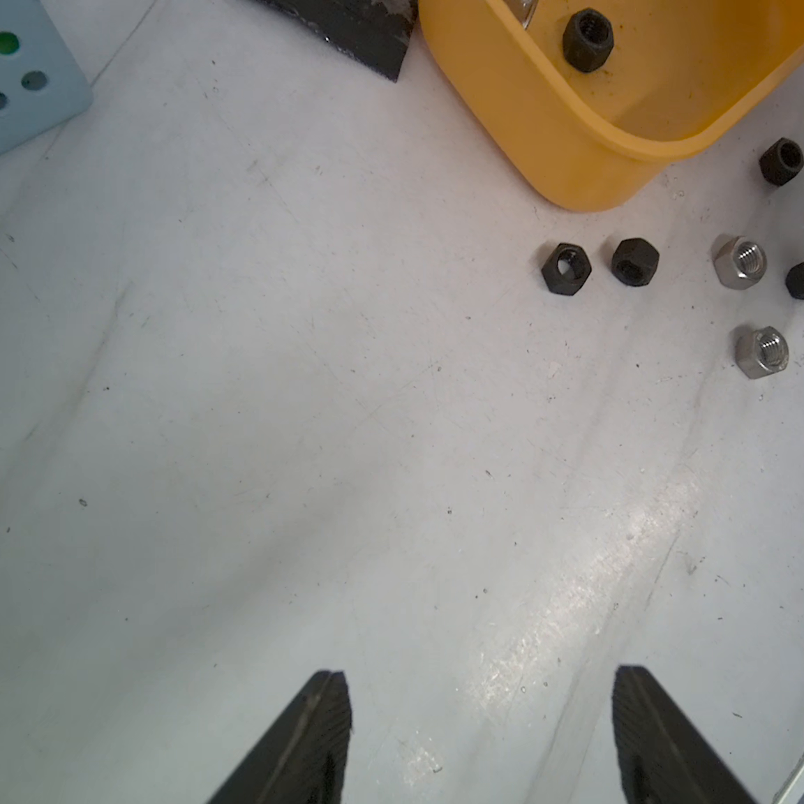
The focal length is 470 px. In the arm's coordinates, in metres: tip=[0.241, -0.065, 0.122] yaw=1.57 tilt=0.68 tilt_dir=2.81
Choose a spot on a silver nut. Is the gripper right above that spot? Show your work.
Silver nut: pixel (740, 259)
Going straight down, the gripper lands at: (396, 589)
Error right in the picture ~ 0.187 m
Error up in the picture ~ 0.160 m
Picture right, in the arm's axes = (cos(yaw), sin(yaw)) = (cos(1.57), sin(1.57)) = (0.001, 1.000)
Picture up, in the arm's axes = (-sin(yaw), cos(yaw)) = (-1.000, 0.001)
Move = error right * picture right + error up * picture up = 0.187 * (0.001, 1.000) + 0.160 * (-1.000, 0.001) = (-0.160, 0.187) m
Target = tip + move = (0.241, -0.065) + (-0.160, 0.187) = (0.081, 0.122) m
Length of the move = sqrt((-0.160)**2 + 0.187**2) = 0.246 m
Lined up (within 0.02 m)? 0.246 >= 0.02, so no
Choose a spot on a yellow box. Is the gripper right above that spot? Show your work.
Yellow box: pixel (592, 132)
Going straight down, the gripper lands at: (396, 589)
Error right in the picture ~ 0.062 m
Error up in the picture ~ 0.164 m
Picture right, in the arm's axes = (cos(yaw), sin(yaw)) = (cos(1.57), sin(1.57)) = (0.001, 1.000)
Picture up, in the arm's axes = (-sin(yaw), cos(yaw)) = (-1.000, 0.001)
Move = error right * picture right + error up * picture up = 0.062 * (0.001, 1.000) + 0.164 * (-1.000, 0.001) = (-0.164, 0.062) m
Target = tip + move = (0.241, -0.065) + (-0.164, 0.062) = (0.077, -0.003) m
Length of the move = sqrt((-0.164)**2 + 0.062**2) = 0.175 m
Lined up (within 0.02 m)? 0.175 >= 0.02, so no
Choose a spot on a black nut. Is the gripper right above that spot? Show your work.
Black nut: pixel (587, 39)
Going straight down, the gripper lands at: (396, 589)
Error right in the picture ~ 0.087 m
Error up in the picture ~ 0.252 m
Picture right, in the arm's axes = (cos(yaw), sin(yaw)) = (cos(1.57), sin(1.57)) = (0.001, 1.000)
Picture up, in the arm's axes = (-sin(yaw), cos(yaw)) = (-1.000, 0.001)
Move = error right * picture right + error up * picture up = 0.087 * (0.001, 1.000) + 0.252 * (-1.000, 0.001) = (-0.252, 0.087) m
Target = tip + move = (0.241, -0.065) + (-0.252, 0.087) = (-0.011, 0.022) m
Length of the move = sqrt((-0.252)**2 + 0.087**2) = 0.267 m
Lined up (within 0.02 m)? 0.267 >= 0.02, so no
